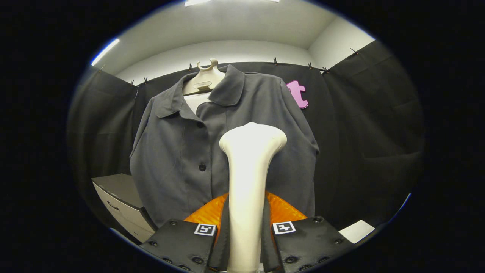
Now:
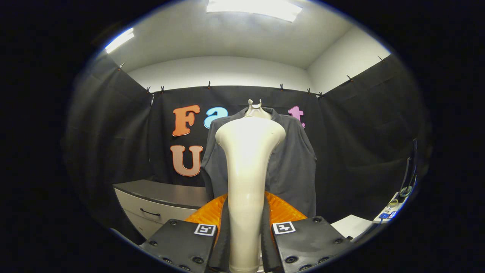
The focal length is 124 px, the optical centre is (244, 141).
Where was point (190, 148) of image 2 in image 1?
hidden
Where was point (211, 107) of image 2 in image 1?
hidden
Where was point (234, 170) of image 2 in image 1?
moved
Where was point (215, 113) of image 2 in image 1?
hidden
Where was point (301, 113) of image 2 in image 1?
[302, 88]
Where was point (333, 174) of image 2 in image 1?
[345, 167]
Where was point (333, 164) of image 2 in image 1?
[345, 153]
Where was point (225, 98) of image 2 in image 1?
hidden
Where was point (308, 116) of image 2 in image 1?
[312, 92]
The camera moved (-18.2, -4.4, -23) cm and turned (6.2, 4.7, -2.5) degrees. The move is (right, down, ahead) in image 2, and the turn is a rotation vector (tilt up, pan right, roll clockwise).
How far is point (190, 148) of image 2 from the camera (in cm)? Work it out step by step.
In image 1: hidden, so can't triangulate
Depth ≈ 108.0 cm
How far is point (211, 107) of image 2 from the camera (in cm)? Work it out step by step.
In image 1: hidden, so can't triangulate
Depth ≈ 116.0 cm
